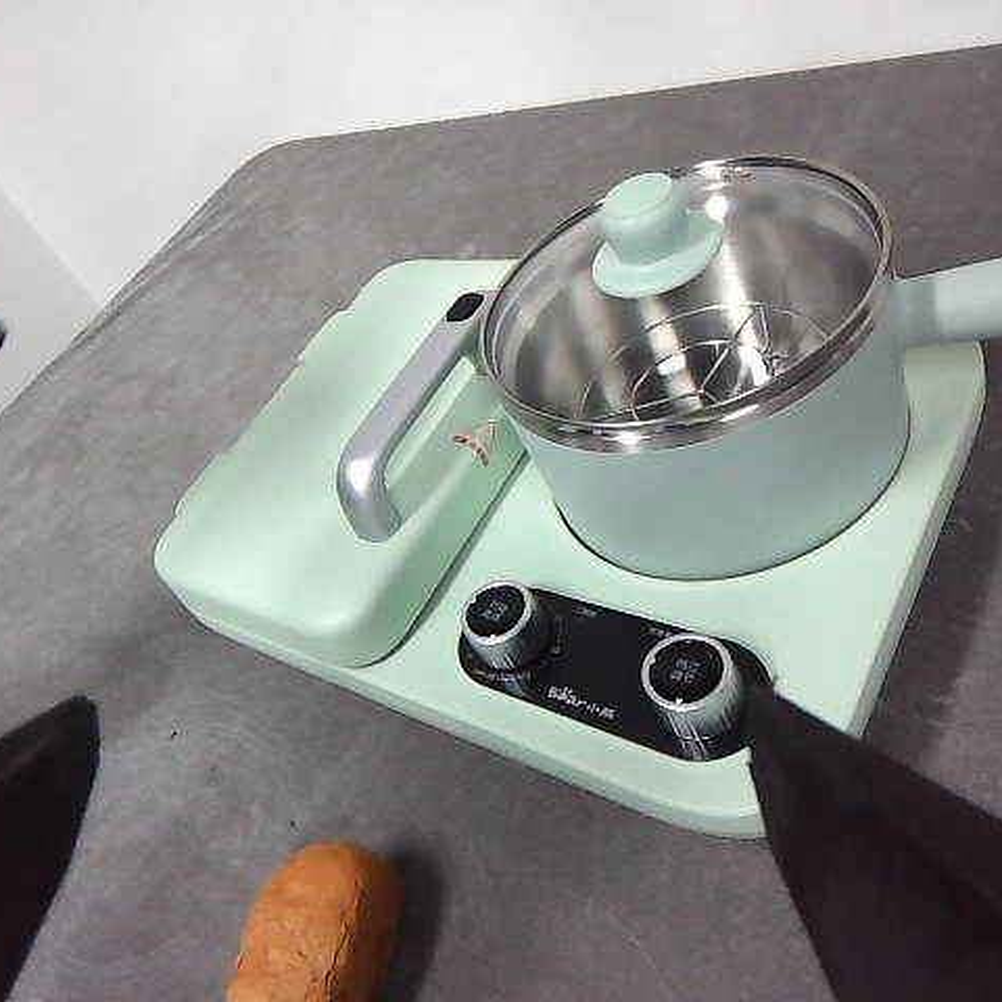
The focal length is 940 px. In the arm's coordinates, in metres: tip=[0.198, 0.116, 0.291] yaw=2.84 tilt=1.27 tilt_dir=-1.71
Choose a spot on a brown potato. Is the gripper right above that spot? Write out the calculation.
Brown potato: at (318, 938)
Where the gripper would land: below the image
Error right in the image: about -0.155 m
Error up in the image: about 0.091 m
Image right, in the arm's axes = (cos(yaw), sin(yaw)) = (cos(2.84), sin(2.84)) = (-0.955, 0.297)
Image up, in the arm's axes = (-sin(yaw), cos(yaw)) = (-0.297, -0.955)
Move = error right * image right + error up * image up = -0.155 * (-0.955, 0.297) + 0.091 * (-0.297, -0.955) = (0.121, -0.133) m
New position = tip + move = (0.198, 0.116) + (0.121, -0.133) = (0.319, -0.017) m
Distance to move = sqrt(0.121^2 + (-0.133)^2) = 0.180 m
Lined up (within 0.02 m)? 0.180 >= 0.02, so no
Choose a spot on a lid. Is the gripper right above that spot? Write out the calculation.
Lid: at (694, 301)
Where the gripper would land: below the image
Error right in the image: about 0.059 m
Error up in the image: about 0.252 m
Image right, in the arm's axes = (cos(yaw), sin(yaw)) = (cos(2.84), sin(2.84)) = (-0.955, 0.297)
Image up, in the arm's axes = (-sin(yaw), cos(yaw)) = (-0.297, -0.955)
Move = error right * image right + error up * image up = 0.059 * (-0.955, 0.297) + 0.252 * (-0.297, -0.955) = (-0.131, -0.223) m
New position = tip + move = (0.198, 0.116) + (-0.131, -0.223) = (0.067, -0.107) m
Distance to move = sqrt((-0.131)^2 + (-0.223)^2) = 0.259 m
Lined up (within 0.02 m)? 0.259 >= 0.02, so no
